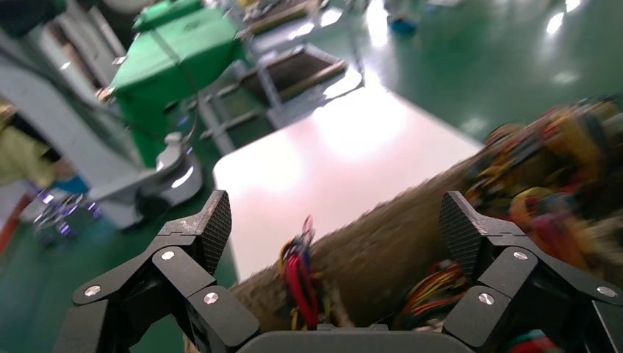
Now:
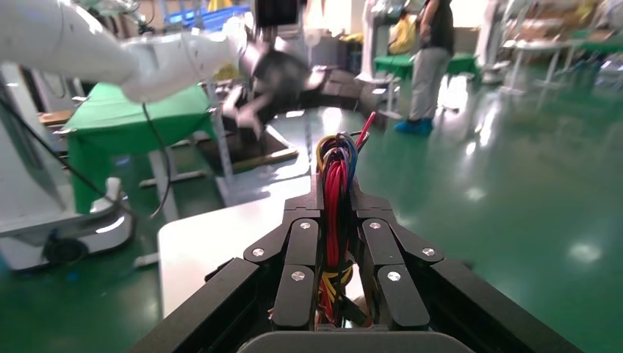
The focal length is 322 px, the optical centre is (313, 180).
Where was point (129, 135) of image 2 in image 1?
[168, 82]
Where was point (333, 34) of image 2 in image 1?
out of view
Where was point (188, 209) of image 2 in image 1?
hidden
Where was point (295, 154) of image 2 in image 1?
[342, 68]
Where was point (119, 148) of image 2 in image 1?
[163, 97]
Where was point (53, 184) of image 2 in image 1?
[127, 150]
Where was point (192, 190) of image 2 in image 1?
[248, 131]
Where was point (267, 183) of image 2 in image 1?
[317, 105]
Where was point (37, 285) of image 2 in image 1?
[141, 238]
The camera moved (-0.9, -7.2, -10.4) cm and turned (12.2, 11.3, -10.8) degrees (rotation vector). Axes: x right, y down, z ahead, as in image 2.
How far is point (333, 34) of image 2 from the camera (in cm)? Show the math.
Same point in image 1: out of view, so can't triangulate
Estimated depth ≈ 550.4 cm
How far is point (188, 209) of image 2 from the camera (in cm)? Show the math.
Same point in image 1: hidden, so can't triangulate
Estimated depth ≈ 228.3 cm
